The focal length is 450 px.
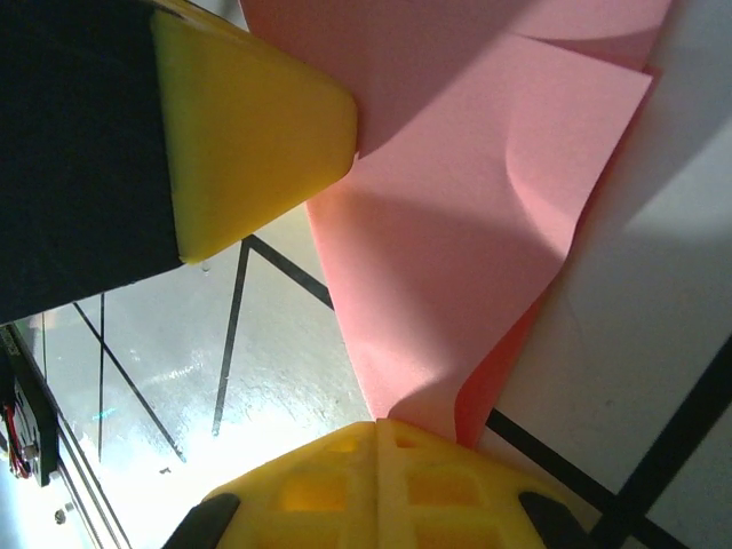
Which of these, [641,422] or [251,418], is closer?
[641,422]

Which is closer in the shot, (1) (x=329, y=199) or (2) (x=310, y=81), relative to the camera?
(2) (x=310, y=81)

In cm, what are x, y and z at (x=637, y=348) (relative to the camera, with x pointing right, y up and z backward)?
(3.8, -1.0, -6.2)

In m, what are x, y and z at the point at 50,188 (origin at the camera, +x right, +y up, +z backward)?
(-0.043, 0.012, -0.061)

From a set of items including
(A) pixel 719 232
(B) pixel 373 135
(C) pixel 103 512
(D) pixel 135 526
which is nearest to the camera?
(A) pixel 719 232

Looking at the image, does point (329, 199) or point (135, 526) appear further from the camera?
point (135, 526)

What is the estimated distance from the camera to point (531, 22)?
6.4cm

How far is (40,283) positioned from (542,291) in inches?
2.99

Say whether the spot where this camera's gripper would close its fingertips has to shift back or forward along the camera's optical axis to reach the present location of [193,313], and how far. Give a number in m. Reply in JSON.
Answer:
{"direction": "forward", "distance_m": 0.055}

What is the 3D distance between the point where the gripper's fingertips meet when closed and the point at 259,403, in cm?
4.8

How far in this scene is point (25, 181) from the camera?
0.060 meters

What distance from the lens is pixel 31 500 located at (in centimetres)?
42.0

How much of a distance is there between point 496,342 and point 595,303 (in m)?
0.017

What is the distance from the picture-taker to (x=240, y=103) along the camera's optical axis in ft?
0.210

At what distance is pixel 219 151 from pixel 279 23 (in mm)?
48

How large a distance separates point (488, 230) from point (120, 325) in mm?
180

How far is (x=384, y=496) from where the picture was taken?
62 mm

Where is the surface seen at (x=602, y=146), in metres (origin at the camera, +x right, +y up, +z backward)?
(0.032, 0.018, -0.061)

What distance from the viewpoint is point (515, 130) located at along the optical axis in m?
0.068

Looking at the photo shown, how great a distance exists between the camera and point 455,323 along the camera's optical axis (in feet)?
0.260

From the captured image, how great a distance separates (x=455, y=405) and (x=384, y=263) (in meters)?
0.029

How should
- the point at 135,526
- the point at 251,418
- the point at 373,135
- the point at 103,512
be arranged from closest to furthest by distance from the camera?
the point at 373,135 → the point at 251,418 → the point at 135,526 → the point at 103,512

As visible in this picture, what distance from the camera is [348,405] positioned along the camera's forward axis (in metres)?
0.104

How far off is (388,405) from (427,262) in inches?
1.22

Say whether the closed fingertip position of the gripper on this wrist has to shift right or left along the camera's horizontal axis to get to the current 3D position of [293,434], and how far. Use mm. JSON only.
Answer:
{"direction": "left", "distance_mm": 21}

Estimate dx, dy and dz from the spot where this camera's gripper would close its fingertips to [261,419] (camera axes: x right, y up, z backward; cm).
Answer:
(-3.2, -0.6, -3.7)

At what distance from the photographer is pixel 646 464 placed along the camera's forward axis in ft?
0.207
